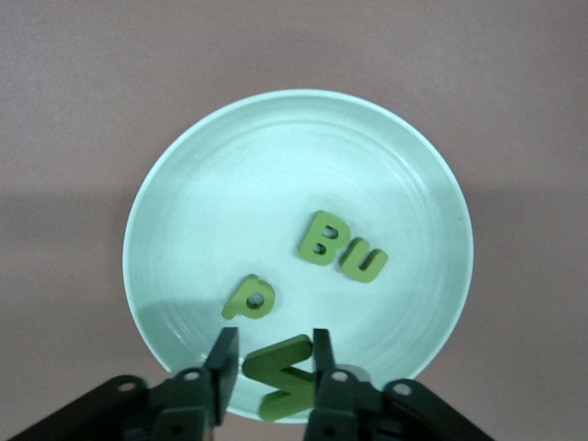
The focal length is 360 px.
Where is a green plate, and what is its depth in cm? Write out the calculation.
Location: (227, 202)
Opposite edges: (129, 221), (472, 248)
Apparent span = √((472 - 129)² + (248 - 221)²) = 344 px
Actual span ≈ 19.0 cm
Distance = focal length · actual span / apparent span = 360 · 19.0 / 344 = 19.9 cm
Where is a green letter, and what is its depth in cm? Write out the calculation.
Location: (329, 233)
Opposite edges: (313, 262), (337, 218)
Apparent span = √((337 - 313)² + (262 - 218)²) = 50 px
Actual span ≈ 3.0 cm
Distance = focal length · actual span / apparent span = 360 · 3.0 / 50 = 21.6 cm
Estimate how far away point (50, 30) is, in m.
0.188
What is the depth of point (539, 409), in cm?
26.0
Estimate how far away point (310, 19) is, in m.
0.195
